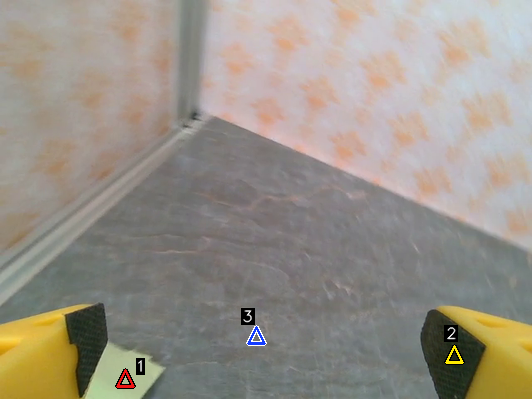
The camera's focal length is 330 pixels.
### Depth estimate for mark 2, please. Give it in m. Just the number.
0.081

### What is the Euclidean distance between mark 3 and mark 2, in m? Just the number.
0.265

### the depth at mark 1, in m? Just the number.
0.268

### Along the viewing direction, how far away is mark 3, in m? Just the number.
0.323

